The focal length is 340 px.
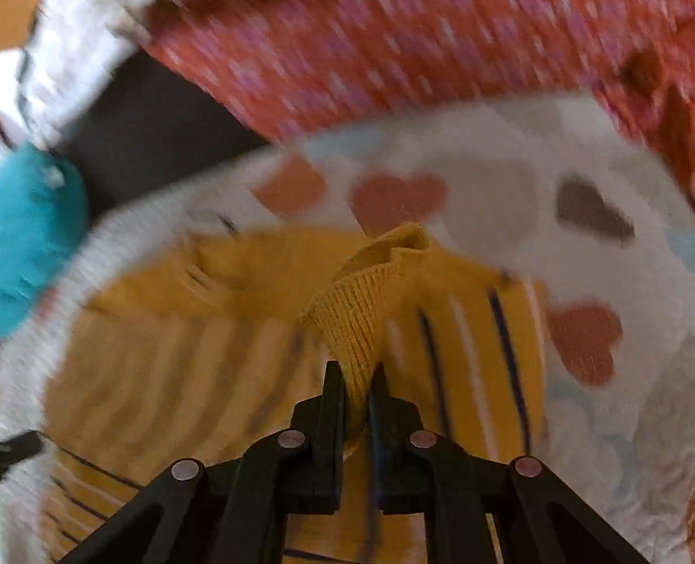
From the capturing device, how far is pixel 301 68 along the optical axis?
1.069 feet

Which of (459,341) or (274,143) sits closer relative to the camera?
(459,341)

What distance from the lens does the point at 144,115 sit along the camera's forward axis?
0.367 m

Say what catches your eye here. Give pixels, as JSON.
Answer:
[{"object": "teal cloth", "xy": [23, 244]}]

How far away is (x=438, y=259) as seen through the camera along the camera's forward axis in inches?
8.78

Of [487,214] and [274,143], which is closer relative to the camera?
[487,214]

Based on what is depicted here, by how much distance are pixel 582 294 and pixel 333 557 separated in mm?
221

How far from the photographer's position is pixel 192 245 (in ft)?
1.024

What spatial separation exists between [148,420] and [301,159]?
0.308 metres

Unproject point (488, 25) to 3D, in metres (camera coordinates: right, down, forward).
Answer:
(0.147, -0.269, 0.260)

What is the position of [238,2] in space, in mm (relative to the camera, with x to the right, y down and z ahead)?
(-115, -293, 255)

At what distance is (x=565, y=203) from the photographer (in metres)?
0.236

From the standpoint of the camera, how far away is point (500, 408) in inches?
6.06

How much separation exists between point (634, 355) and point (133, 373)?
376mm

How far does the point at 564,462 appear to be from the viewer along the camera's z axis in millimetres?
146

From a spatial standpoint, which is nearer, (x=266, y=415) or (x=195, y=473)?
(x=195, y=473)

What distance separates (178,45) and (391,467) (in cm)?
44.2

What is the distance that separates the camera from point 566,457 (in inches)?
5.81
